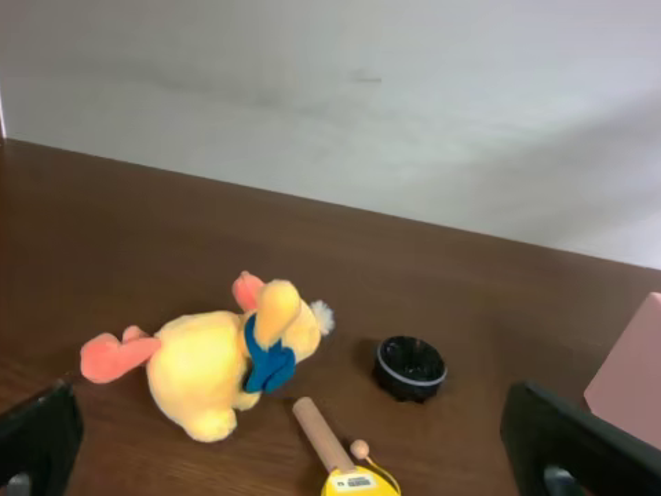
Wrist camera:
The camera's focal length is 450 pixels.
jaw alignment to the wooden handle @ (325, 442) (centimetres; positive means right and down):
(2, 16)
claw tip to the yellow plush duck @ (221, 357) distance (centimetres):
18
tool tip to the wooden handle @ (325, 442) along axis (centimetres):
12
